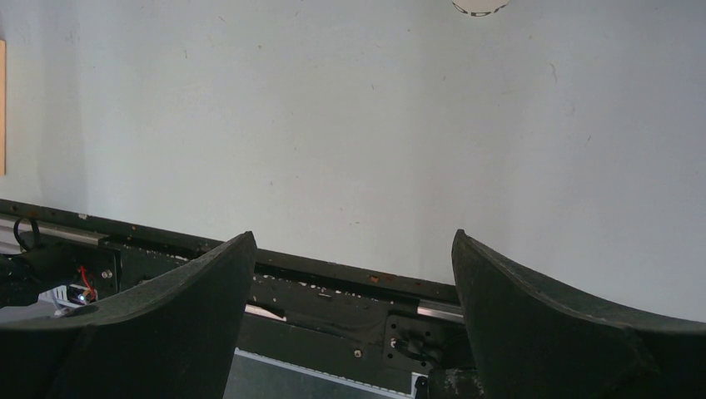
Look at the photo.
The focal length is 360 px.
What's the range from the camera to the spot at pixel <76, 108> in millimetres? Digits only.
Answer: 513
How far is the spot at pixel <635, 107> located from the spot at pixel <263, 87> in millimetres? Digits only.
Answer: 385
What depth would a depth sensor at the camera report for the spot at pixel <468, 224> in millimetres? Digits only.
Answer: 389
Is the camera more than 30 mm away from the spot at pixel <566, 379>? Return a boolean.
Answer: True
Between the spot at pixel <504, 102> and the spot at pixel <52, 34>, what's the distance in millimetres? Digits only.
Answer: 611
Camera-to-spot at pixel <52, 34> range in millimetres? Digits only.
Answer: 502
